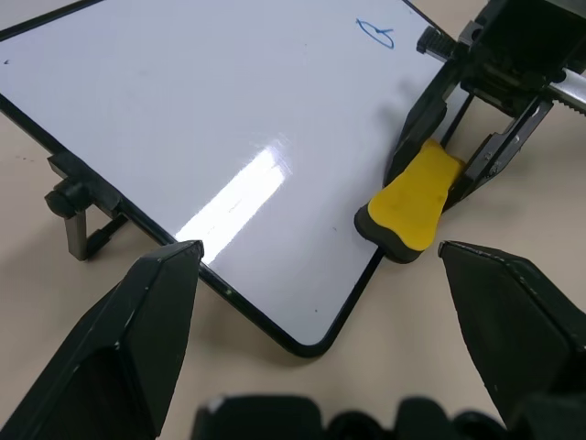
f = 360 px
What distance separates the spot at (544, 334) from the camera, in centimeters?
Maybe 6.4 centimeters.
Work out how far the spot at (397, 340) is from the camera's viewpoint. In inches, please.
I'd say 6.0 inches.
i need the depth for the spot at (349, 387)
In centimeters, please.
About 14.1 centimeters.
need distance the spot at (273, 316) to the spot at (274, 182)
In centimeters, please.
Approximately 6.1 centimeters.
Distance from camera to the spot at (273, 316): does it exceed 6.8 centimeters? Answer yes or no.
yes
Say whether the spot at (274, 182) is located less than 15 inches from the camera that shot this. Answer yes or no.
yes
